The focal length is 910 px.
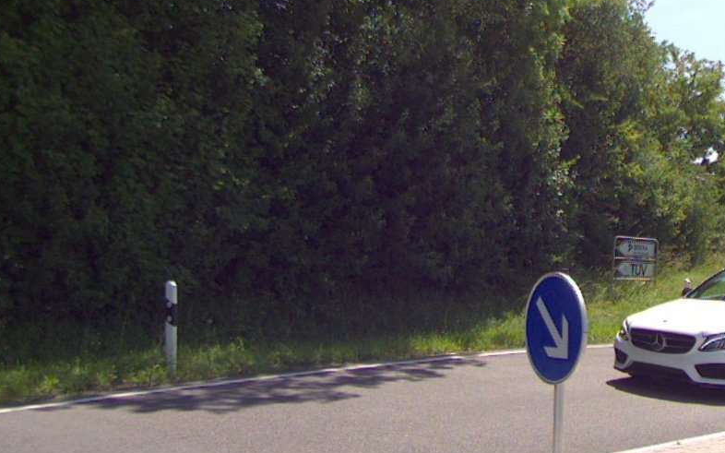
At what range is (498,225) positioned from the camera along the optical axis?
61.9 feet

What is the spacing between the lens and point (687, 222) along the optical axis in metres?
25.3

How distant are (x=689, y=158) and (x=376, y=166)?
16.0 metres

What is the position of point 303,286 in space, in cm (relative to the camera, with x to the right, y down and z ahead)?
(-98, 99, 1571)

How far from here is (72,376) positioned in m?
9.63

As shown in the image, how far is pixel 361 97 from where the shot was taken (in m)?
14.9

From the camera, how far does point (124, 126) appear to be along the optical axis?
12787 mm

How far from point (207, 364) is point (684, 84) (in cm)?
2259

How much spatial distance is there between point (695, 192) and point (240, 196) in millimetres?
15322

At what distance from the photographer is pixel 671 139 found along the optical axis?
27.2 meters

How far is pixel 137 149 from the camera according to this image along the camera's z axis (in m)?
13.4

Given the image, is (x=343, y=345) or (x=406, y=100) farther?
(x=406, y=100)

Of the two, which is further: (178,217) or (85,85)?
(178,217)

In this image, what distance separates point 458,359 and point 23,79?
6.77 metres

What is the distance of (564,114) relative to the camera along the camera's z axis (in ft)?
68.5

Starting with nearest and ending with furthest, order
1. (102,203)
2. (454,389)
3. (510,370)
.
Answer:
(454,389) → (510,370) → (102,203)

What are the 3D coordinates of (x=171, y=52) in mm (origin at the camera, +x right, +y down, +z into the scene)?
(-2768, -2456, 13875)

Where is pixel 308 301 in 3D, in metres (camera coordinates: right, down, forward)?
(-0.86, 1.20, 15.26)

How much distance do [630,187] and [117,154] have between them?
14.1 metres

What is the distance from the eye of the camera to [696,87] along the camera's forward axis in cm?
2994

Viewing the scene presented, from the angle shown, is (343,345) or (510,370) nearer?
(510,370)

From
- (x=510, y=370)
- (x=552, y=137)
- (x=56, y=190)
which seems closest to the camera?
(x=510, y=370)

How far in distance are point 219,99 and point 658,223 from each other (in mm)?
13099
